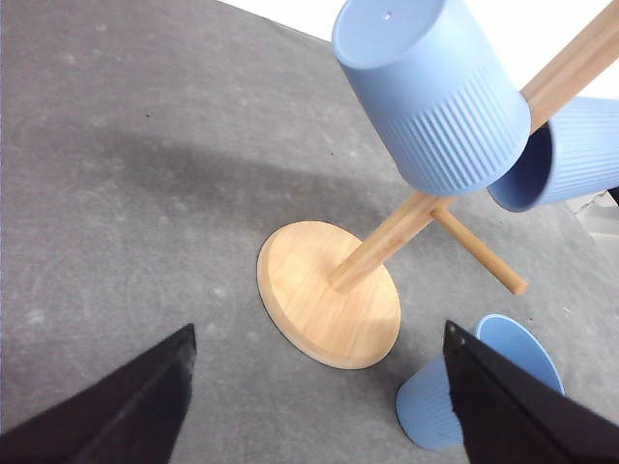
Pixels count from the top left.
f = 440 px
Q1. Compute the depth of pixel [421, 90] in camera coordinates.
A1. 0.194 m or so.

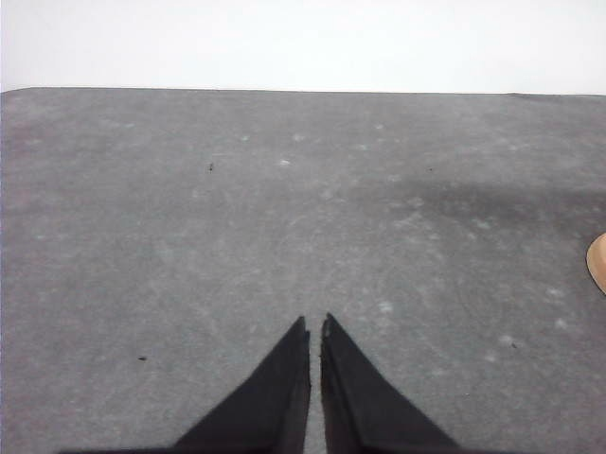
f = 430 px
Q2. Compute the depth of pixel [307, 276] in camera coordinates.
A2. 0.315 m or so.

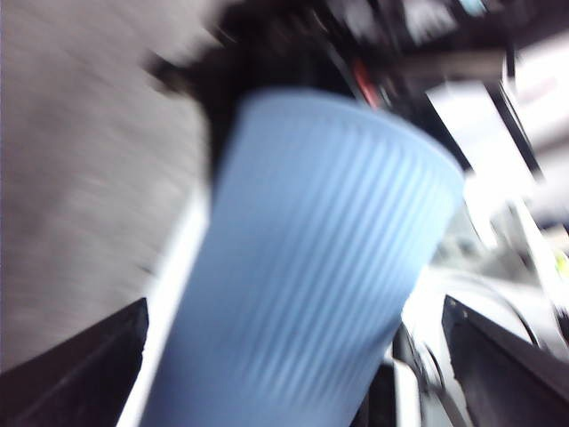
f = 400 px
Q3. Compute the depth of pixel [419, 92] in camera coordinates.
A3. 0.149 m or so.

